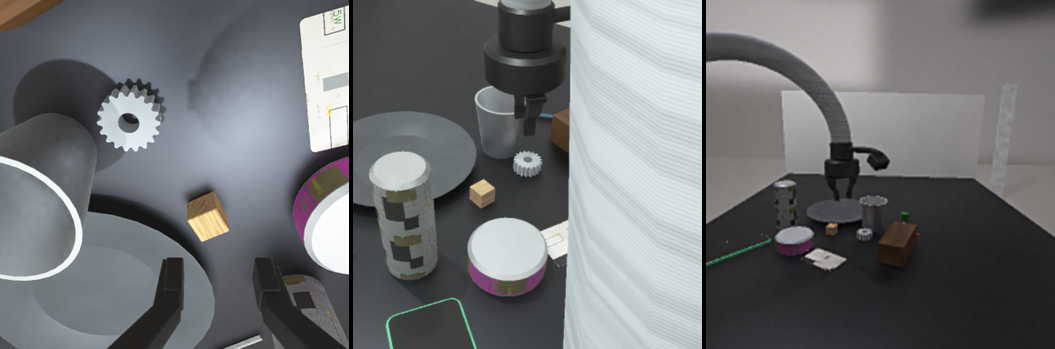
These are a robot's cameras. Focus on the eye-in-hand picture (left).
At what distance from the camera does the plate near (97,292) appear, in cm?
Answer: Around 29.6 centimeters
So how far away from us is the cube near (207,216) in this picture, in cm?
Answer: Around 22.8 centimeters
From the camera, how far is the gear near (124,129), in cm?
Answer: Around 20.8 centimeters
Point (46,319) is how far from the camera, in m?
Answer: Around 0.315 meters
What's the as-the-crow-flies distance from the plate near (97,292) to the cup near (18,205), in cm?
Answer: Around 12.5 centimeters
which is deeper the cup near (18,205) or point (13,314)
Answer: Point (13,314)
